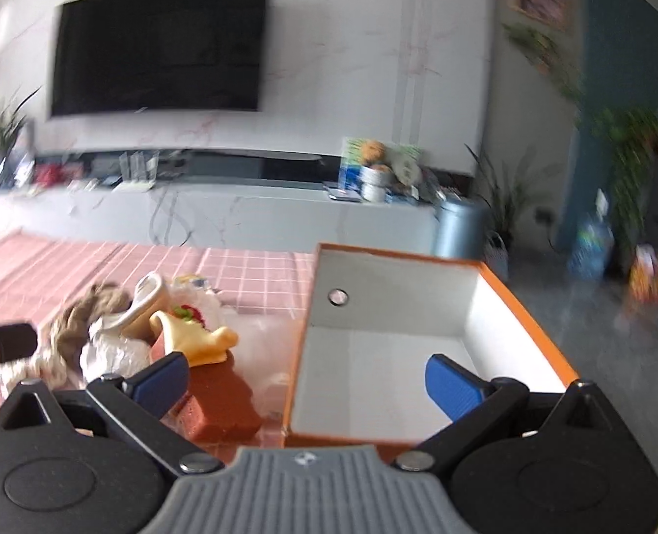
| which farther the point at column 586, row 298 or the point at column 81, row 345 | the point at column 586, row 298 |
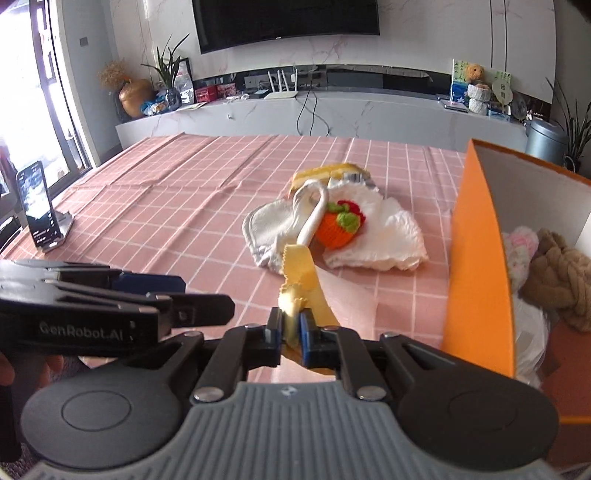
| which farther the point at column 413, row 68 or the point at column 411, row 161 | the point at column 413, row 68 |
